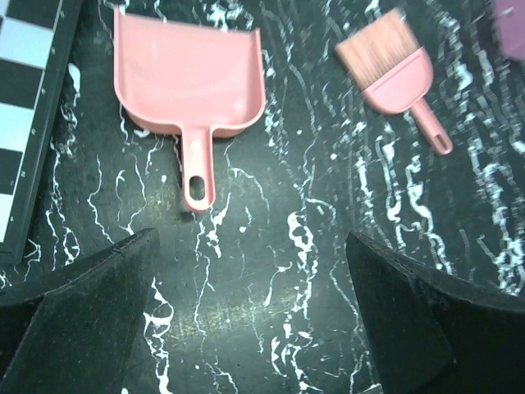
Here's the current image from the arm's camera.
The real-world length of the handle at 435,133 comes to approximately 0.079 meters.
Seen from the camera, the chessboard lies at a depth of 0.267 meters.
From where the picture was taken, the handle at 435,133 is about 0.413 meters away.
In this image, the depth of the brush is roughly 0.403 meters.
